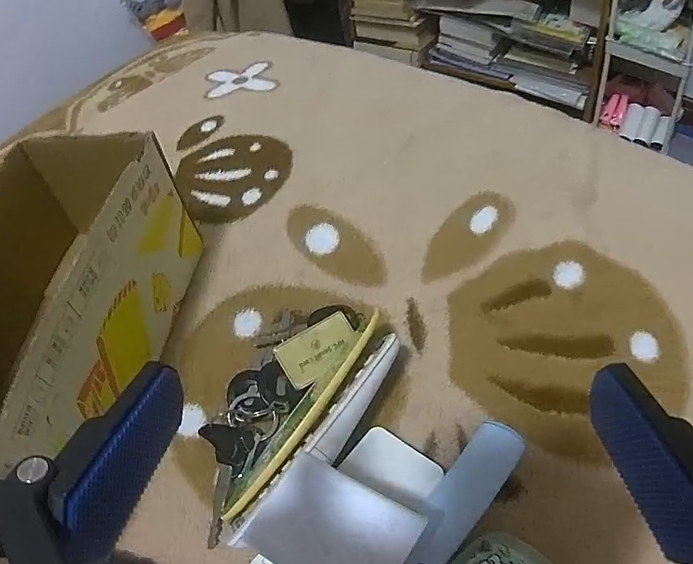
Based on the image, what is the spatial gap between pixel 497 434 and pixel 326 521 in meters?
0.098

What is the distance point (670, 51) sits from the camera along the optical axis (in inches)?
27.92

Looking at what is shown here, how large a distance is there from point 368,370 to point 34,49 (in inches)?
53.66

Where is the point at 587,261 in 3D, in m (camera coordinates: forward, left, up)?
(0.300, -0.165, 0.011)

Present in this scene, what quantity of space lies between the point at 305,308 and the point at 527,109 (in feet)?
0.994

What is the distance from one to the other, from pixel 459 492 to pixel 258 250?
218mm

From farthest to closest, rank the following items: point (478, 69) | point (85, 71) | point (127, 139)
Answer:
point (85, 71) > point (478, 69) > point (127, 139)

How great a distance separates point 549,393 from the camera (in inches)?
9.92

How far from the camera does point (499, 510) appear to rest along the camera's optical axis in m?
0.220

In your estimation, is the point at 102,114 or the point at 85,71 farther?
the point at 85,71

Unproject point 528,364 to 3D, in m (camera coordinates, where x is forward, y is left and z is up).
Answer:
(0.266, -0.106, -0.051)

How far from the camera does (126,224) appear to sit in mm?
254

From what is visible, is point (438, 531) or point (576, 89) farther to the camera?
point (576, 89)

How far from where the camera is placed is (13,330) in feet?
1.018

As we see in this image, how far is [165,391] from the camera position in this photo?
100 millimetres

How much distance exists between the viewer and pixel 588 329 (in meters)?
0.270

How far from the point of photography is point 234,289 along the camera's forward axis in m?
0.330
